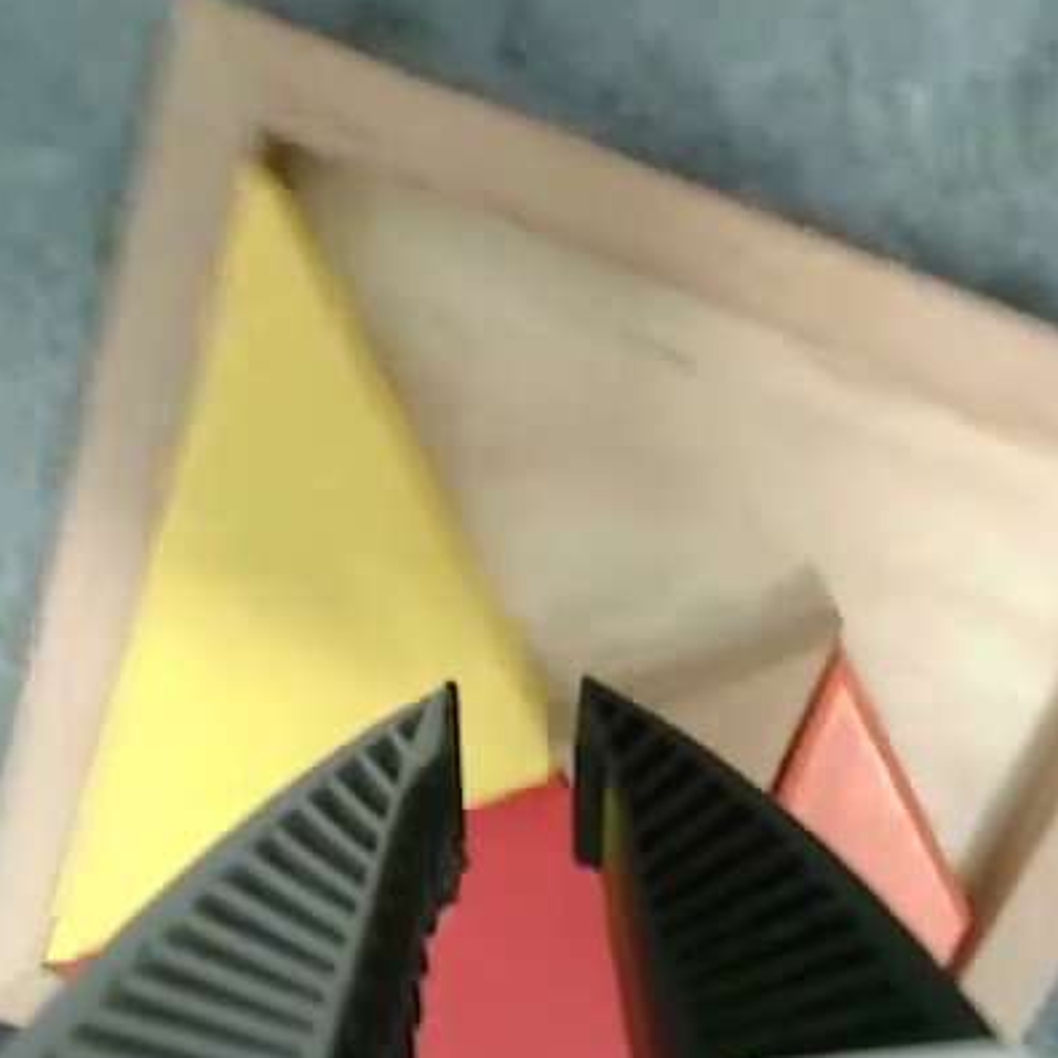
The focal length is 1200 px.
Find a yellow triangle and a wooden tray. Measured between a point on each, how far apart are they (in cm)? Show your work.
Yellow triangle: pixel (313, 594), depth ≈ 13.3 cm
Wooden tray: pixel (682, 402), depth ≈ 12.4 cm
Offset across the image ≈ 4.5 cm
Depth offset = 13.3 − 12.4 = 0.9 cm
Distance = √(offset across the image² + depth offset²) = √(4.5² + 0.9²) = 4.6 cm
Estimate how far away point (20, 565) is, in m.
0.138
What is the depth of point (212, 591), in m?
0.134
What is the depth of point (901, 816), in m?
0.137
